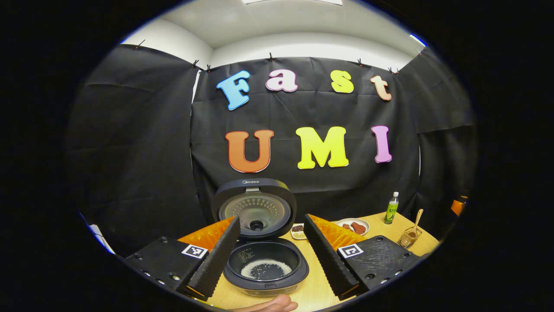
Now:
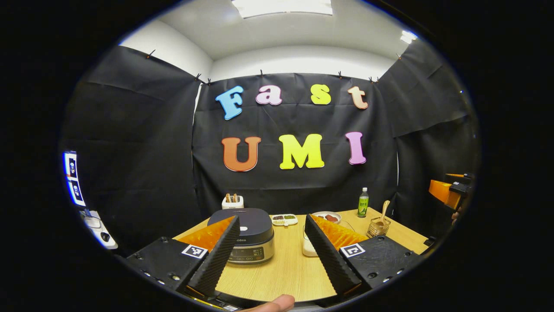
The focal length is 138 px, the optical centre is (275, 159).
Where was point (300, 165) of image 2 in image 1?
[321, 164]
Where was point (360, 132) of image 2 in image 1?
[386, 126]
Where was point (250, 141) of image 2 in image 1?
[261, 135]
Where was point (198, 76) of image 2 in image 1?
[195, 63]
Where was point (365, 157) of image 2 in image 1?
[391, 155]
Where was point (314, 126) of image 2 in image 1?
[336, 117]
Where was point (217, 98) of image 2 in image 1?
[218, 85]
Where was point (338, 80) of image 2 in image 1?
[358, 67]
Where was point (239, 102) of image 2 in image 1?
[246, 89]
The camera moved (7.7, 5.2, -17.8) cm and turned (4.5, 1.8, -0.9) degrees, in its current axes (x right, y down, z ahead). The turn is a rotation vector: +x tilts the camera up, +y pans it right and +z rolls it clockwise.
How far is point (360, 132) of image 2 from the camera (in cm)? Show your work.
In image 1: (386, 126)
Lens distortion: too large to triangulate
Estimated depth ≈ 92.3 cm
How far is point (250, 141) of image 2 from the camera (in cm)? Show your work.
In image 1: (261, 135)
Lens distortion: small
Without the rotation = (261, 135) rotated by (-4.5, -1.8, 0.9) degrees = (257, 146)
Parallax in x = 257 - 250 = 7 px, too small to triangulate
Estimated depth ≈ 100.5 cm
